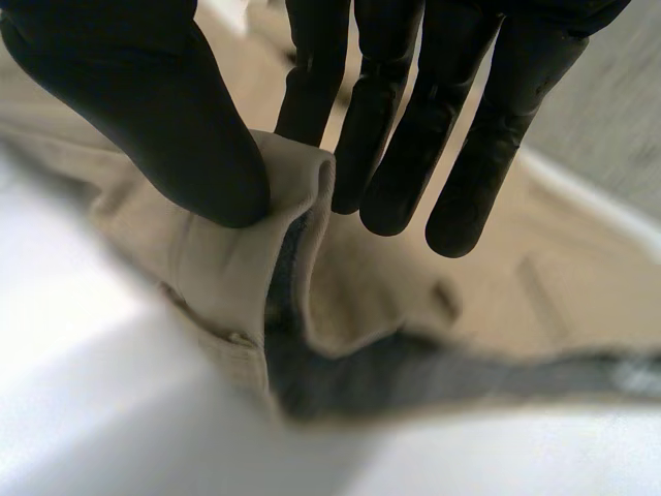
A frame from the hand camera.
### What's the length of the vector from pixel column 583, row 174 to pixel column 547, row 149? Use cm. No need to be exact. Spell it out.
six centimetres

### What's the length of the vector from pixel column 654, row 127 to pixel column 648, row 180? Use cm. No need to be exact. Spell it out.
seven centimetres

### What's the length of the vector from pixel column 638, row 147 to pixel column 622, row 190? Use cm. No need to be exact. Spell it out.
six centimetres

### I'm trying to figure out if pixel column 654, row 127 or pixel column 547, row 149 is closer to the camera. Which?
pixel column 654, row 127

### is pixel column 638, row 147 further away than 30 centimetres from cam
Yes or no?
yes

